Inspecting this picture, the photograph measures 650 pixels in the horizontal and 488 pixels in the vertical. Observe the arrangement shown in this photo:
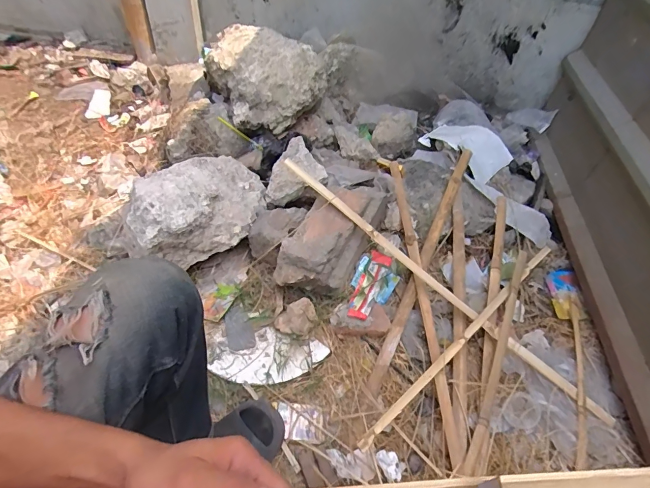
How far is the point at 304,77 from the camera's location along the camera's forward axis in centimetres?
111.5

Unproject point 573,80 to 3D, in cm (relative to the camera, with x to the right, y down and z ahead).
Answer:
(80.0, -52.6, 123.8)

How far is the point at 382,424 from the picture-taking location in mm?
691

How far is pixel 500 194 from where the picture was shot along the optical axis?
1184 millimetres

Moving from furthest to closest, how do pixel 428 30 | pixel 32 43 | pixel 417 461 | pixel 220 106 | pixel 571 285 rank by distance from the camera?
pixel 32 43 > pixel 428 30 > pixel 220 106 > pixel 571 285 > pixel 417 461

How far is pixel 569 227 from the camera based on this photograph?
1109 millimetres

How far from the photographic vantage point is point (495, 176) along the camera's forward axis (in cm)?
121.6

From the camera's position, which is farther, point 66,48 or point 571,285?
point 66,48

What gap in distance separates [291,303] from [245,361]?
0.164 m

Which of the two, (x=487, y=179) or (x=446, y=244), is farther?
(x=487, y=179)

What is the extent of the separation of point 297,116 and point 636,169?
0.883m

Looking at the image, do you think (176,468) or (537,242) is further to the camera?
(537,242)

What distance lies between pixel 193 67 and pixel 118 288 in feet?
3.907

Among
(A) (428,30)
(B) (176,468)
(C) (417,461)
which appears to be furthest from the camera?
(A) (428,30)

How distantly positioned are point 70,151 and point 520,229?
1337 millimetres

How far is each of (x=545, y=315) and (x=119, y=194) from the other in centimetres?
116.9

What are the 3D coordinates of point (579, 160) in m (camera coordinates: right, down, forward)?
(0.757, -0.248, 1.142)

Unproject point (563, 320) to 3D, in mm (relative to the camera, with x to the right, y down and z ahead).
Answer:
(592, 188, 952)

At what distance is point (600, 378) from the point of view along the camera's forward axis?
0.858 metres

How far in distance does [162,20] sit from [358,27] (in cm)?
70.5

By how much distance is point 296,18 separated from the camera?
1.329 metres

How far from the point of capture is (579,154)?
1.149 meters

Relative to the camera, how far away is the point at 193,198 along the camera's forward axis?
0.860 metres
